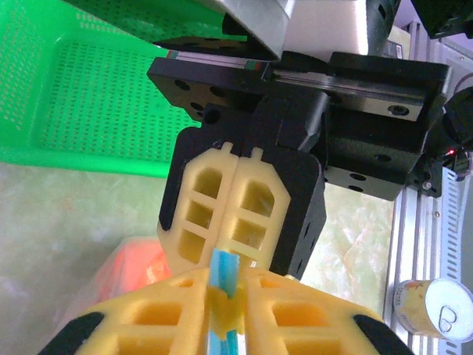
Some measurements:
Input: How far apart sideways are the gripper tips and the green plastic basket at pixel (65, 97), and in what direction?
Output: 0.217 m left.
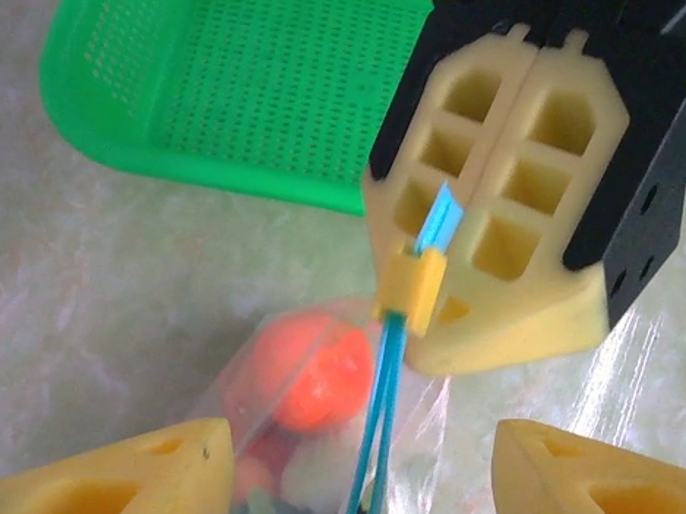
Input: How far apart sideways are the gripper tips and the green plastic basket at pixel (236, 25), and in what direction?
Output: 0.103 m left.
